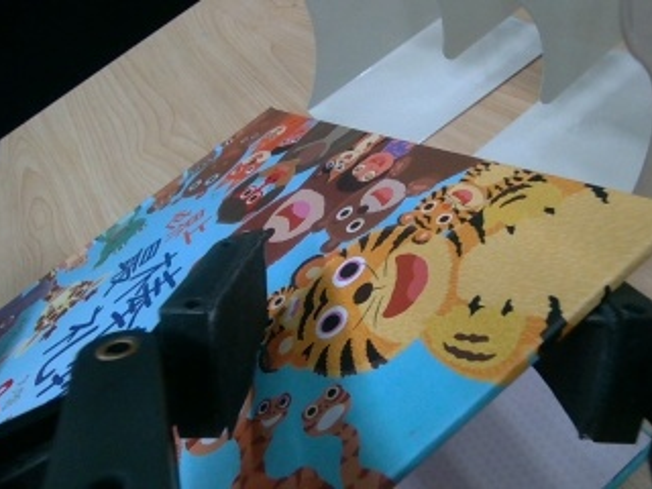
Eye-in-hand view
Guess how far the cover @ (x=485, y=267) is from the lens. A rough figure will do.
9 centimetres.

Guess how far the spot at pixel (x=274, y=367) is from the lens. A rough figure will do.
10 centimetres.

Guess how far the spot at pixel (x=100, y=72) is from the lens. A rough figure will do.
48 centimetres.

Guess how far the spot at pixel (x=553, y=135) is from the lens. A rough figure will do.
21 centimetres.

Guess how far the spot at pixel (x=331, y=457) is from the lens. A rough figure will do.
7 centimetres.

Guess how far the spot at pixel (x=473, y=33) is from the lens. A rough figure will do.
23 centimetres.

